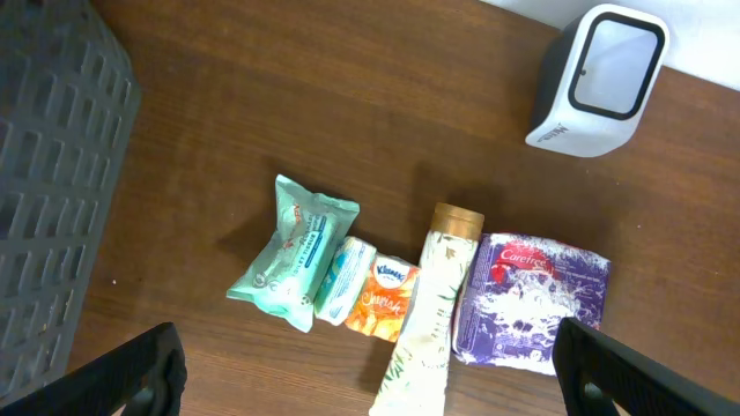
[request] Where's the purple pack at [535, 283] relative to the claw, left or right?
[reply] Right, that's it.
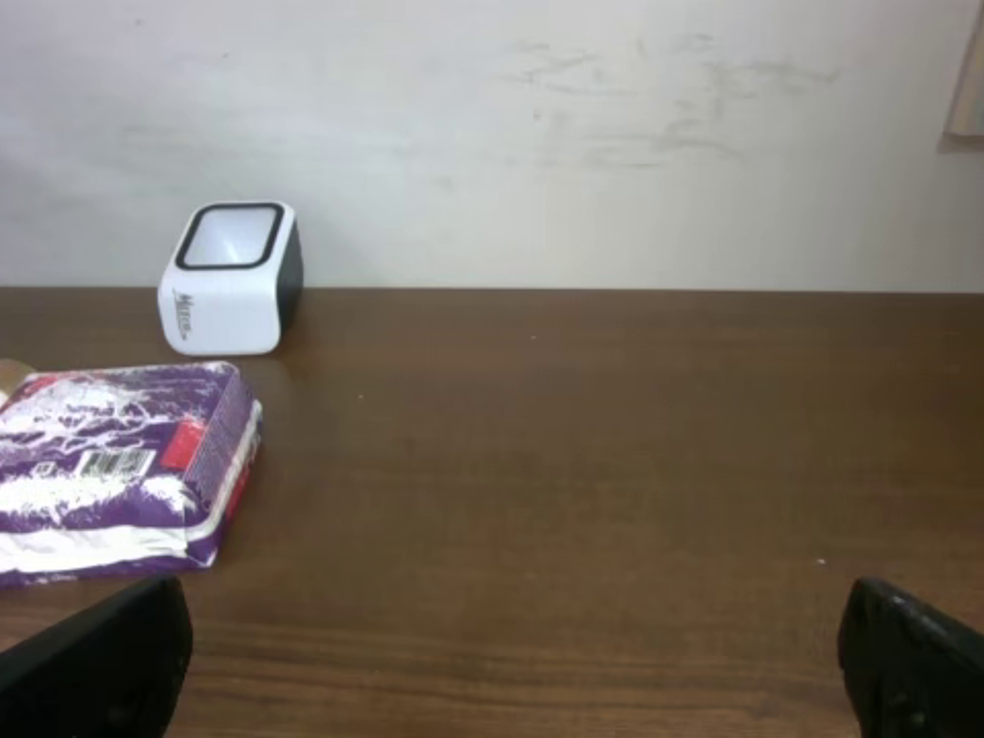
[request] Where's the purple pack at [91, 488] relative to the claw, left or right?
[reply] Left, that's it.
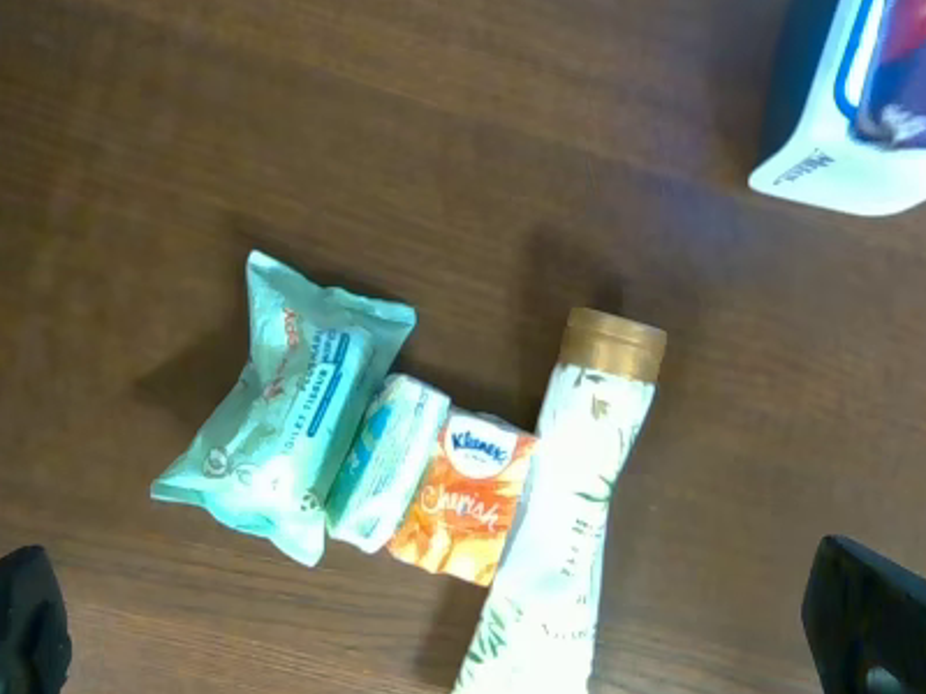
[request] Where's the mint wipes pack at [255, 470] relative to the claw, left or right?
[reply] Left, that's it.
